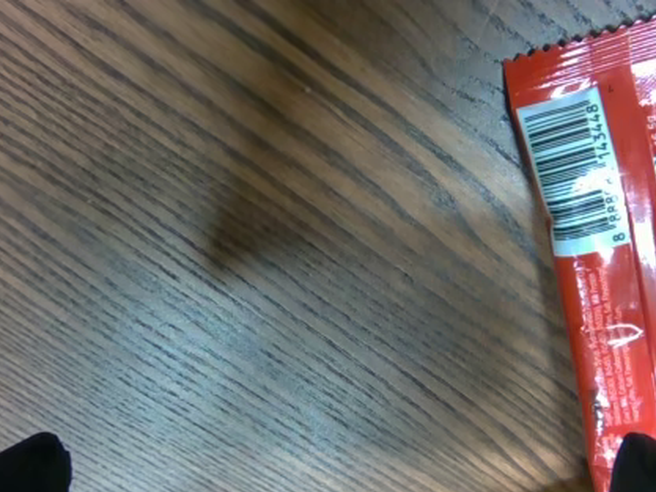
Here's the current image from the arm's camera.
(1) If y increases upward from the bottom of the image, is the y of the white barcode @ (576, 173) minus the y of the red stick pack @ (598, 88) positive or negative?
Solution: negative
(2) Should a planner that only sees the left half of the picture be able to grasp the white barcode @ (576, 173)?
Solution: no
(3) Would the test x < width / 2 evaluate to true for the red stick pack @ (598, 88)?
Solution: no
